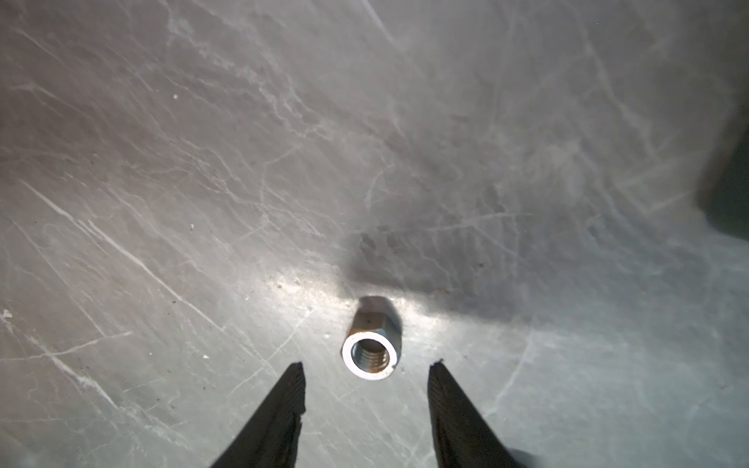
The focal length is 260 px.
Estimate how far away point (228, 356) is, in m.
0.14
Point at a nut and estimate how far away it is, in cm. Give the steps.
Location: (370, 351)
Edges: (349, 329), (400, 348)
Size in the image = √((400 - 349)² + (348 - 329)²) = 54 px
Actual size ≈ 2.3 cm
Depth = focal length × actual size / size in the image = 260 × 2.3 / 54 = 11.1 cm
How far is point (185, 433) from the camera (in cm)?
16.3
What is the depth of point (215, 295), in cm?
13.2
